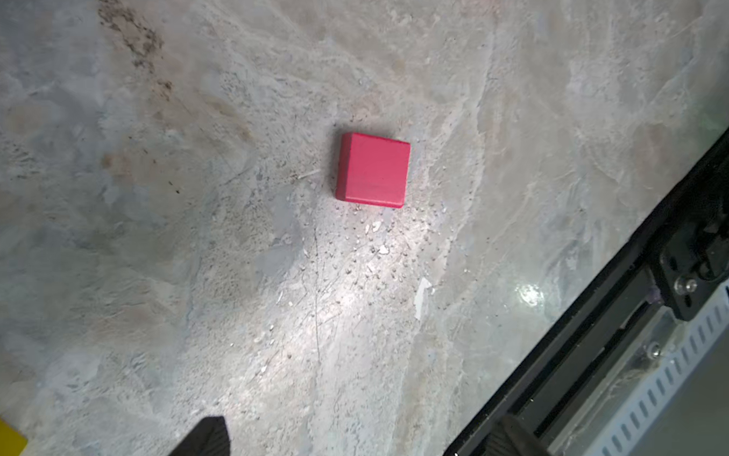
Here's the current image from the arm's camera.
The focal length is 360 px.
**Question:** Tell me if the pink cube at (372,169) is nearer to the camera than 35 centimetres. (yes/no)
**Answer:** Yes.

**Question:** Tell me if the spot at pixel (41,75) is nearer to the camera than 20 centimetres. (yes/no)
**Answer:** Yes.

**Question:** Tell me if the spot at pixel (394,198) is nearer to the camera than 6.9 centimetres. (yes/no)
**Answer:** No.

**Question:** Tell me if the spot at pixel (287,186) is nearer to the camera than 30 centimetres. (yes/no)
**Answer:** Yes.

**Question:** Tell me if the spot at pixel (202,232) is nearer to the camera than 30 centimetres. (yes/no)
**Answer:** Yes.

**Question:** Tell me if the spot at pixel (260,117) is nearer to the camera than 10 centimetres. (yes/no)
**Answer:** No.

